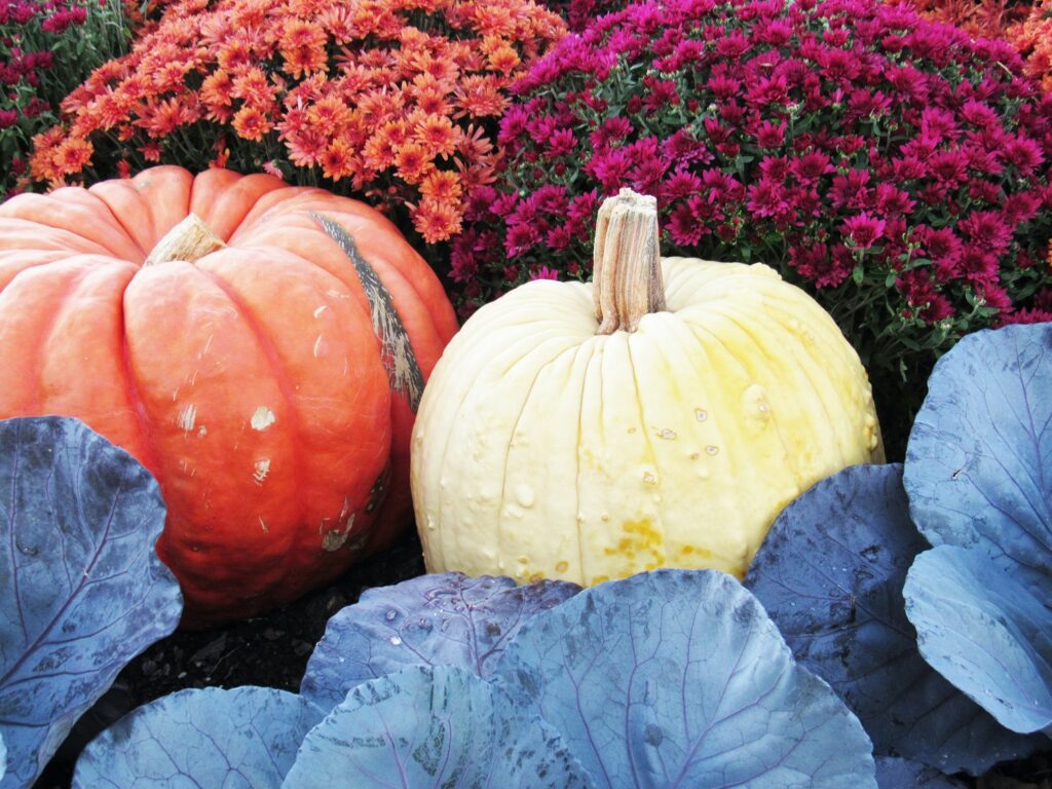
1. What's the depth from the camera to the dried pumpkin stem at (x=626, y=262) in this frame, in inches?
37.9 in
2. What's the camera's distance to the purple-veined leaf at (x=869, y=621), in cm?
89.9 cm
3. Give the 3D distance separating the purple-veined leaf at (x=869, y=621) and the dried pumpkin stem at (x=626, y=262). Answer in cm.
27.3 cm
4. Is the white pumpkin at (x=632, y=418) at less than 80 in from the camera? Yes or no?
Yes
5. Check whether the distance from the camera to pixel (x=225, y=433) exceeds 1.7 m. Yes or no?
No
